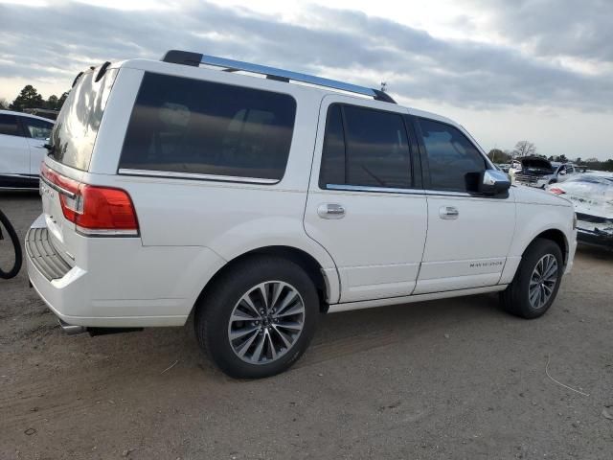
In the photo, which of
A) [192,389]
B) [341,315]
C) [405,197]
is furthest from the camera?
[341,315]

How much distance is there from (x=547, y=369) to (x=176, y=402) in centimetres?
277

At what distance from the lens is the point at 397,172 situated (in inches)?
146

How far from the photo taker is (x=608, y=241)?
792 centimetres

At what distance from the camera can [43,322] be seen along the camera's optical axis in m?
3.91

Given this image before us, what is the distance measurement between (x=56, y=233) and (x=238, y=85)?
4.73ft

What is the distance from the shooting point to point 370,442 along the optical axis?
8.96 feet

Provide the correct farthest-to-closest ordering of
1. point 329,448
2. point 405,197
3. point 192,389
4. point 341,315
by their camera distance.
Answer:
point 341,315, point 405,197, point 192,389, point 329,448

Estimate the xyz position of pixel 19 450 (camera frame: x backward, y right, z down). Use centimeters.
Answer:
(-244, -142, 109)

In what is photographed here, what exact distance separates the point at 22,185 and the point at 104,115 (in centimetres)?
807

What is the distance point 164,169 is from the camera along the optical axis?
2729mm

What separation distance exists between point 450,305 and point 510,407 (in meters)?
2.10

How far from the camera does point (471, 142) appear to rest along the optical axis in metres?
4.29

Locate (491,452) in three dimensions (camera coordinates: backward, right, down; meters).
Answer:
(-2.72, 1.02, 1.23)

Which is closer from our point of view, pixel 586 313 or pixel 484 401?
pixel 484 401

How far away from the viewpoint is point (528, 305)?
4.81 metres

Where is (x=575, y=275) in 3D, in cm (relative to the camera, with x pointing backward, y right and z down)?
(-712, 388, 66)

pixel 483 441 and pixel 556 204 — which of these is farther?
pixel 556 204

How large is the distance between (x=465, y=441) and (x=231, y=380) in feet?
4.87

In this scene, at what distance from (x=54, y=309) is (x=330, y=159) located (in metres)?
1.92

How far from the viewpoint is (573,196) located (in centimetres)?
866

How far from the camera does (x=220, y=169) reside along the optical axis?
2.91 m

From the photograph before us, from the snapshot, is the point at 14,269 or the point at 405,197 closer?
the point at 405,197
